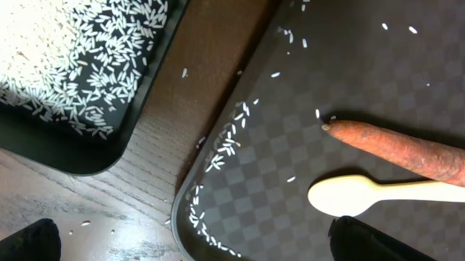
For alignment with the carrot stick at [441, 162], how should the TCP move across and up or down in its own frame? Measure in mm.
Right by 183 millimetres / down by 40 millimetres.
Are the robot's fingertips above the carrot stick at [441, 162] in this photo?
No.
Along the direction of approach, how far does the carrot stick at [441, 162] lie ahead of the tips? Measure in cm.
10.7 centimetres.
